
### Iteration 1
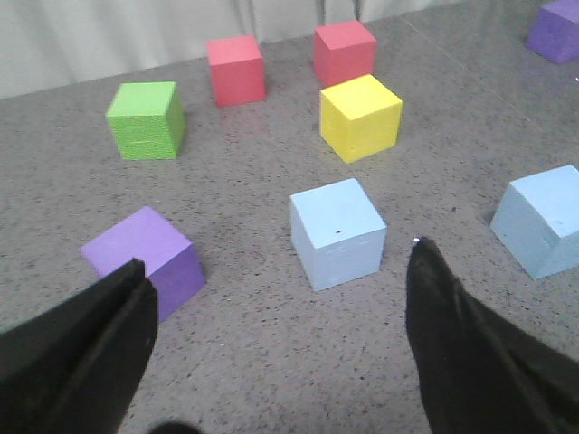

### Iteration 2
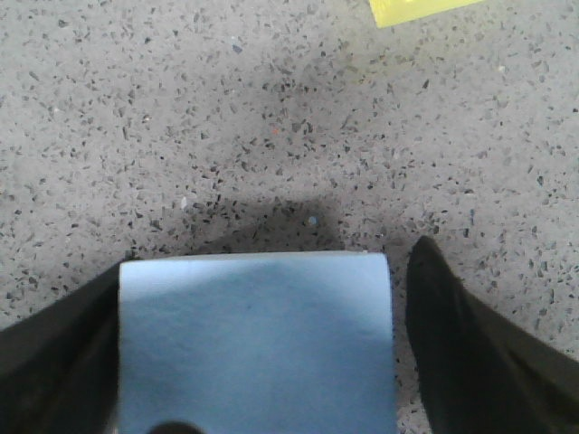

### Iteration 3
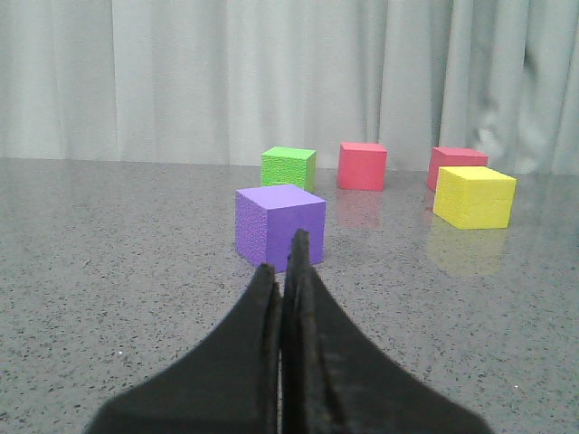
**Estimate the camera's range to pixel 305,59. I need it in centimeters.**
Close to 72.2 centimetres.

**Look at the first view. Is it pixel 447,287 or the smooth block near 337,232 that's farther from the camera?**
The smooth block near 337,232, I'd say.

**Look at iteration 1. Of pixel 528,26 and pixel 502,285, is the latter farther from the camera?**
No

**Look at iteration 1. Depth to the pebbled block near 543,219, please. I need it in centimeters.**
Roughly 33.5 centimetres.

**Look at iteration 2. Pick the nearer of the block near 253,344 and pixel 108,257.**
The block near 253,344 is closer.

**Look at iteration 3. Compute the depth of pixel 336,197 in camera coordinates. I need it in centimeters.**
Around 60.8 centimetres.

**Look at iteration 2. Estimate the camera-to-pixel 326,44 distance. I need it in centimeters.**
16.4 centimetres.

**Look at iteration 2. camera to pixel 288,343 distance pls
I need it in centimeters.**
Its depth is about 9.4 centimetres.

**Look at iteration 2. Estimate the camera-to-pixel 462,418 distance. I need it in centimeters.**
About 8.6 centimetres from the camera.

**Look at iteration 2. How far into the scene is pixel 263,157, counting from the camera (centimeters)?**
Looks like 15.9 centimetres.

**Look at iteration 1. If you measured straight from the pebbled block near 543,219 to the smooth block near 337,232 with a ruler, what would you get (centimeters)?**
Roughly 15.4 centimetres in a straight line.

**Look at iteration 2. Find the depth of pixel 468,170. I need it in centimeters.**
Roughly 16.0 centimetres.

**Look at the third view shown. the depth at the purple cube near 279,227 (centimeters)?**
The purple cube near 279,227 sits about 36.7 centimetres away.

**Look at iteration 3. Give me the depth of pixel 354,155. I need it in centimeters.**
Estimated at 63.3 centimetres.

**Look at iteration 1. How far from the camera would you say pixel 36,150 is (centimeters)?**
Close to 51.2 centimetres.

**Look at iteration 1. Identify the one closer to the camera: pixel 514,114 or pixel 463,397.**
Pixel 463,397.

